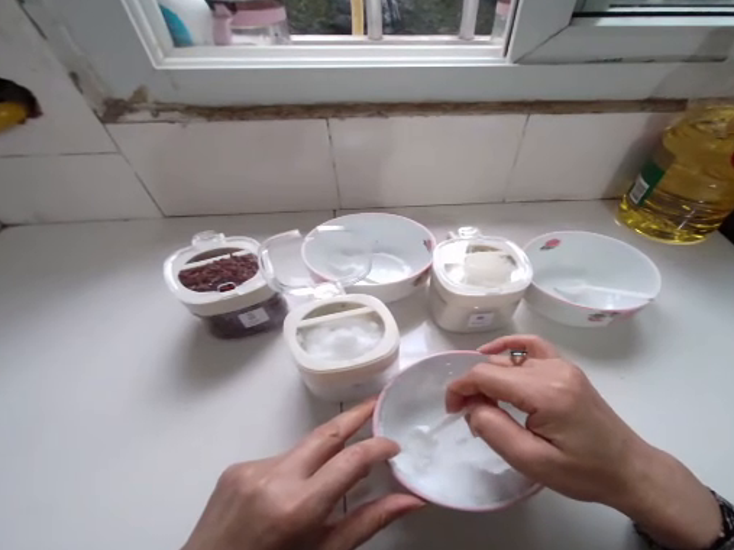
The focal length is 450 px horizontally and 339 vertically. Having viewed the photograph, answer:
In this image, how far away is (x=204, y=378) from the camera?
1.267 ft

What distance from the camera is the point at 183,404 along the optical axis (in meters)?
0.379

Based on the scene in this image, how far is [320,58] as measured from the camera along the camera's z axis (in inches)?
16.77

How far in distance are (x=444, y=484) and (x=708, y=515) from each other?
0.138 meters

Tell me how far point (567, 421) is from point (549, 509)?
0.414 feet

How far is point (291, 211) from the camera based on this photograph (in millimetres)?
538

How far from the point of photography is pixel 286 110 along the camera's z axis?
43.1 cm

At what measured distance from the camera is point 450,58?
1.372ft

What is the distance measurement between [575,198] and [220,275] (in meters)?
0.431

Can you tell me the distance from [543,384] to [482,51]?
0.419 m

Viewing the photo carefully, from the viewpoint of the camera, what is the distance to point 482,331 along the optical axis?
0.384 meters

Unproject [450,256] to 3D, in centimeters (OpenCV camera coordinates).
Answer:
(6.8, -1.9, 35.7)

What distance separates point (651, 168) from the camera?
44.7 centimetres

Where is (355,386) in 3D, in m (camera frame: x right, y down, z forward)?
(-0.006, 0.103, 0.326)

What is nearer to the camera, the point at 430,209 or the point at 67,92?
the point at 67,92

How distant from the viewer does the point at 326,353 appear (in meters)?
0.313

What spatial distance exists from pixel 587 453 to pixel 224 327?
0.287 m

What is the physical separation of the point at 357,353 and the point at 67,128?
0.382 m

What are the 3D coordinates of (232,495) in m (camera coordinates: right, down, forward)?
(-0.065, 0.145, 0.245)
